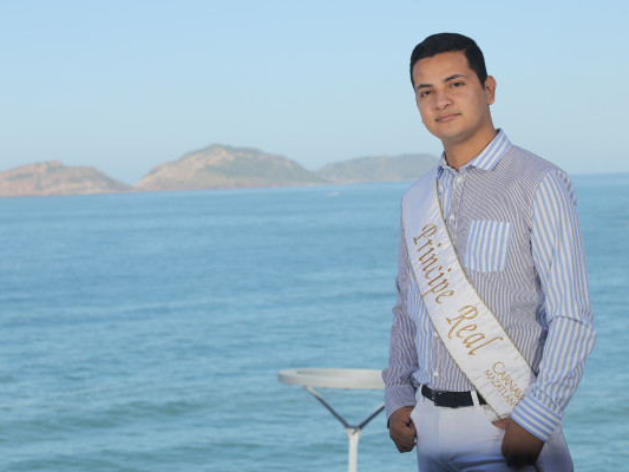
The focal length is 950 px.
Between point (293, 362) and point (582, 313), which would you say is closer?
point (582, 313)

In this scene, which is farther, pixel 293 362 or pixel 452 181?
pixel 293 362

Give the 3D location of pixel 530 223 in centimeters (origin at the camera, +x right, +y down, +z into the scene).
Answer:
(50, -3, 222)

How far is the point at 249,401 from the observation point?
71.4 ft

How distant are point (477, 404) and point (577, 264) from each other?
0.41 metres

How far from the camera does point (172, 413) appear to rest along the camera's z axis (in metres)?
21.1

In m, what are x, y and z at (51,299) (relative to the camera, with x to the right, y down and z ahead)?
(-11.94, 2.86, 43.12)

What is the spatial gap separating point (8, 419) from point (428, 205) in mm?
20057

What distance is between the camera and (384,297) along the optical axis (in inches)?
1482

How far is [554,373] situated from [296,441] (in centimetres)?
1645

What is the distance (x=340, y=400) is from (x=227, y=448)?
381cm

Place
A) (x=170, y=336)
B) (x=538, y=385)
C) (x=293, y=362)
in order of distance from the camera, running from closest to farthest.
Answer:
(x=538, y=385) → (x=293, y=362) → (x=170, y=336)

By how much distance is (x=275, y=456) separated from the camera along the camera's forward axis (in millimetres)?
17435

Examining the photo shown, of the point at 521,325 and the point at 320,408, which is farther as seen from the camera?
the point at 320,408

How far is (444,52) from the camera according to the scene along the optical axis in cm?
242

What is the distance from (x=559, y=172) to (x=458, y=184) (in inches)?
10.7

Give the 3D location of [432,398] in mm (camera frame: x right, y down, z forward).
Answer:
(293, 402, 2360)

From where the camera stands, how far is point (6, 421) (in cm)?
2065

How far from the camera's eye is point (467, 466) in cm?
227

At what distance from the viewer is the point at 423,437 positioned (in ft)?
7.76

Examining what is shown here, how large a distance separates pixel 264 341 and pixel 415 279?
2811cm

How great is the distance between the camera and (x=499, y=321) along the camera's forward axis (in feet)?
7.52

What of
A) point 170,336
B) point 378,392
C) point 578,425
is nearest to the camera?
point 578,425
